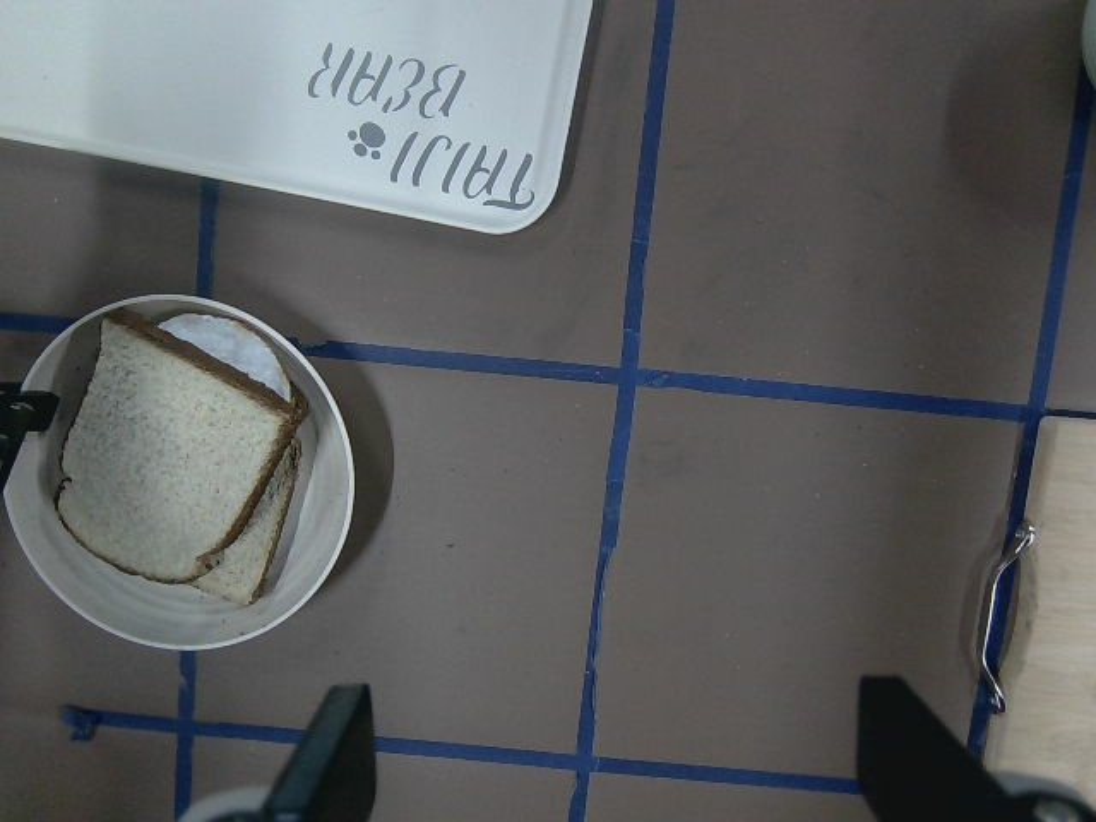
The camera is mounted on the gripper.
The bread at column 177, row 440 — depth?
Approx. 42.0 cm.
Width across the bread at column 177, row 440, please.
Approx. 10.5 cm.
